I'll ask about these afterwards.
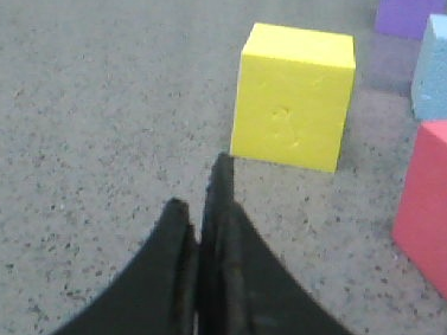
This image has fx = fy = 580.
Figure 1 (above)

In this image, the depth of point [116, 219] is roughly 0.27 m.
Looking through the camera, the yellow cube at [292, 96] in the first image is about 0.31 m away.
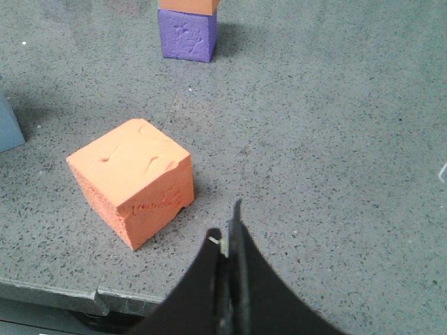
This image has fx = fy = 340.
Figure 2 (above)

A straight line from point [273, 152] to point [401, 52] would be 0.25 m long.
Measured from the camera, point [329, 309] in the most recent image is 0.23 m away.
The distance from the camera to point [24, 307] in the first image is 0.22 m.
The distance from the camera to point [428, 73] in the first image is 0.39 m.
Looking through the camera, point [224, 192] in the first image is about 0.12 m away.
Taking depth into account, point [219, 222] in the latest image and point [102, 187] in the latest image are 0.10 m apart.
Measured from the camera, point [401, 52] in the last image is 0.44 m away.
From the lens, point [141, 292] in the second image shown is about 0.24 m away.
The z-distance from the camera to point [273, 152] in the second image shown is 0.33 m.
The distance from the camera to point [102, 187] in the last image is 0.22 m.
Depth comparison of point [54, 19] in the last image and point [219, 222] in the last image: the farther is point [54, 19] in the last image.
